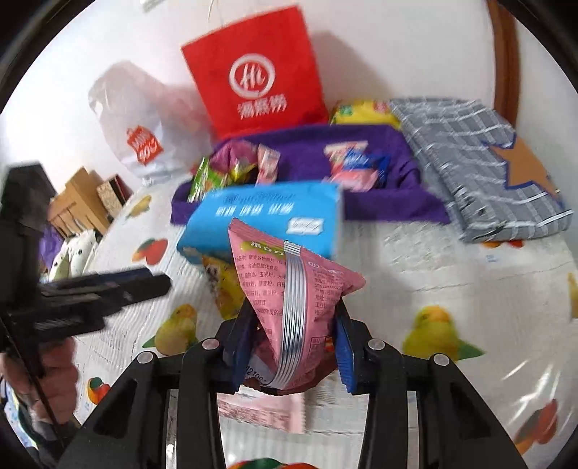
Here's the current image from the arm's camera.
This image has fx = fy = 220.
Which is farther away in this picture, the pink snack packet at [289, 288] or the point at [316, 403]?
The point at [316, 403]

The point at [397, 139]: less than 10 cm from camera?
No

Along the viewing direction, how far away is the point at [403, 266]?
19.5 cm

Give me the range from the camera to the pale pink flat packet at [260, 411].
13.4 cm

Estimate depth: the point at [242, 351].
7.9 cm

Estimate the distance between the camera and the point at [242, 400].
14.2 cm

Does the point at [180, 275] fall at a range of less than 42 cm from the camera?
Yes

